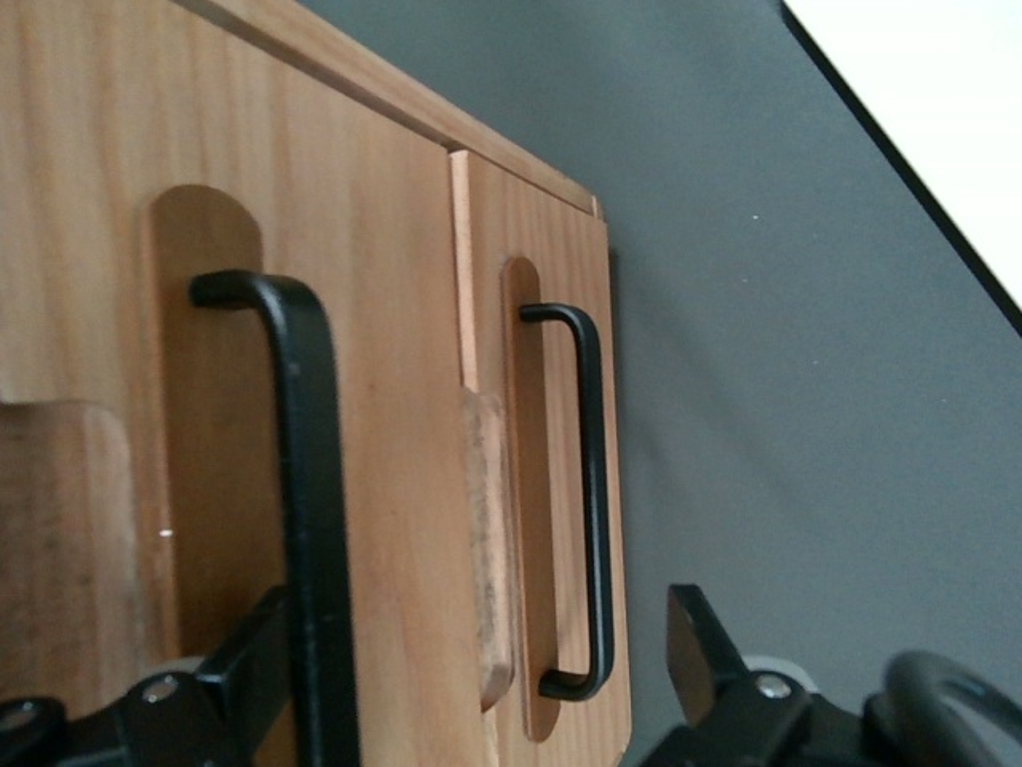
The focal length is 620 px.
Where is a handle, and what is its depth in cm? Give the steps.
Position in the image: (293, 315)
Opposite edges: (250, 272), (358, 731)
Span in pixels = sqrt((358 - 250)^2 + (731 - 272)^2) = 472 px
Real span ≈ 9.7 cm
Depth = focal length * real span / span in pixels = 620 * 9.7 / 472 = 12.7 cm
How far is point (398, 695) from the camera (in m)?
0.186
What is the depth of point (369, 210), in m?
0.192
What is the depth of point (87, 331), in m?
0.119
